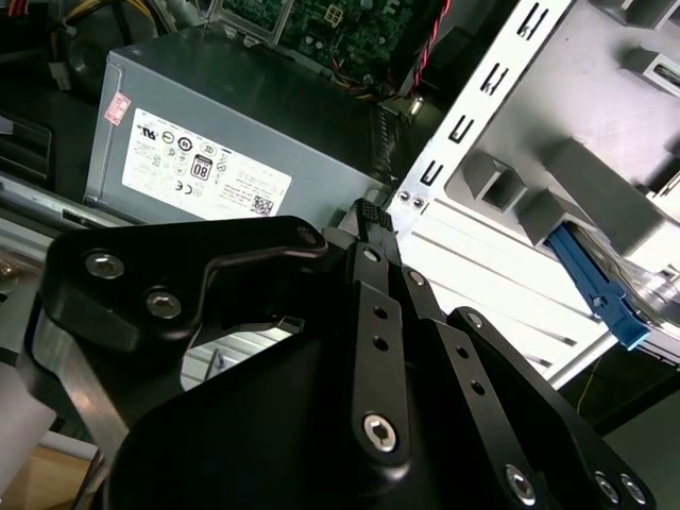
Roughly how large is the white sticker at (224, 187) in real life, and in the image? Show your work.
Physical span ≈ 7.7 cm
Edge pixels: (129, 145), (276, 211)
Span in pixels = sqrt((276 - 129)^2 + (211 - 145)^2) = 161 px
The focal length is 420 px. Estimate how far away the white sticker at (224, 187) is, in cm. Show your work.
Distance = focal length * physical span / span in pixels = 420 * 7.7 / 161 = 20.1 cm
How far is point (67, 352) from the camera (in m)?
0.071
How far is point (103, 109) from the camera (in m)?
0.192
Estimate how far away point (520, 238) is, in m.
0.397
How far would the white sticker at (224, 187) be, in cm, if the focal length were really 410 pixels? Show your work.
Distance = focal length * physical span / span in pixels = 410 * 7.7 / 161 = 19.6 cm
